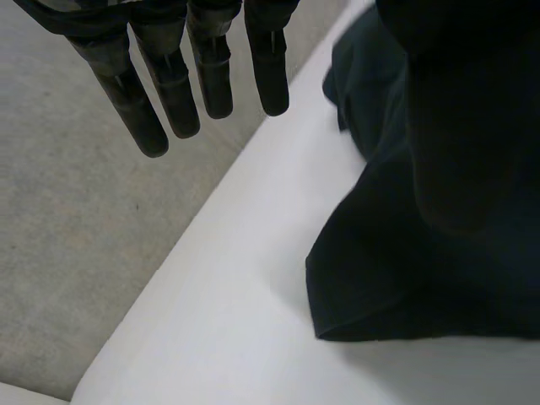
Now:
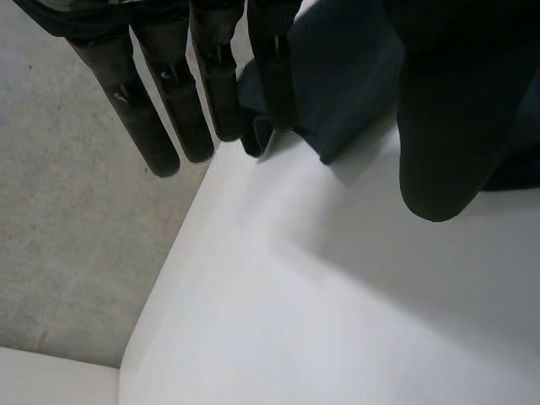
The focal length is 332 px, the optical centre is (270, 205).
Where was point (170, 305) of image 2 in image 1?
[139, 351]
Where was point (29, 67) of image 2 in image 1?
[44, 94]
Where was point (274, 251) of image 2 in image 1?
[257, 339]
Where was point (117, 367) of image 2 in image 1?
[67, 399]
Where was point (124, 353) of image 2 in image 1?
[77, 386]
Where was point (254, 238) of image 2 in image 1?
[238, 316]
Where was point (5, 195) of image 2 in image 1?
out of view
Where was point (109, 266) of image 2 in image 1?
[81, 294]
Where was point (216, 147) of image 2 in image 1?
[208, 193]
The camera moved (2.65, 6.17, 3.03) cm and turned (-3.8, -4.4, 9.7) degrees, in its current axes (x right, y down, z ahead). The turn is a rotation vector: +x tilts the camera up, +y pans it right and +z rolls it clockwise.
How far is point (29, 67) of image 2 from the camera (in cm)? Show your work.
Same point in image 1: (44, 94)
Lens distortion: small
Without the rotation = (44, 94) rotated by (3.8, 4.4, -9.7) degrees = (59, 112)
Parallax in y = 112 - 67 = 45 px
Pixels from centre = 112 - 205 = -93 px
Depth = (focal length · move down - pixels from centre · move ahead) / parallax = (332 · 6.17 - (-93) · 3.03) / 45 = (2048.44 - (-281.79)) / 45 = 2330.23 / 45 = 51.8 cm
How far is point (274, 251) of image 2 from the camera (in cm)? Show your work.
Same point in image 1: (257, 339)
Lens distortion: small
Without the rotation = (257, 339) rotated by (3.8, 4.4, -9.7) degrees = (303, 313)
Parallax in y = 313 - 251 = 62 px
Pixels from centre = 313 - 205 = 108 px
Depth = (focal length · move down - pixels from centre · move ahead) / parallax = (332 · 6.17 - 108 · 3.03) / 62 = (2048.44 - 327.24) / 62 = 1721.2 / 62 = 27.8 cm
